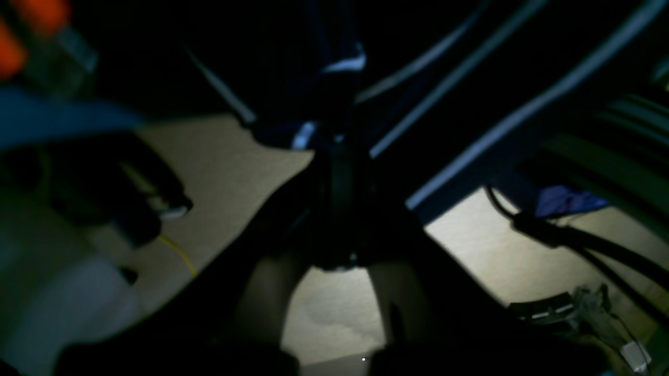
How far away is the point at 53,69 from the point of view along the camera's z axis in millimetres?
80

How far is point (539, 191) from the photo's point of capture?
24.2 cm

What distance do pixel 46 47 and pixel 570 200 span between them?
330 mm

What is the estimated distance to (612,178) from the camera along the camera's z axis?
7.71 inches

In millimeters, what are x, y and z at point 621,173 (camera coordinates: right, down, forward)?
(192, -12, 190)

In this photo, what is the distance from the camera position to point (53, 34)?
0.075 m

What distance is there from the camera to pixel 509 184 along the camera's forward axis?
271 millimetres

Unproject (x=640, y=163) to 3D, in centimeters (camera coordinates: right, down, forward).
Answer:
(19.4, -1.8, 18.0)

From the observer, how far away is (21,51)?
74 mm

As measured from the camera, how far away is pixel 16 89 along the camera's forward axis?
0.080 m

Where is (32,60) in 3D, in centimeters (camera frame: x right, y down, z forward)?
(-8.5, -3.6, 7.6)

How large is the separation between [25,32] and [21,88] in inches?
0.70

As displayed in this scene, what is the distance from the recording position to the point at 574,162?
0.217 m

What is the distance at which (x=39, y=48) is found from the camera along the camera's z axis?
7.5 cm
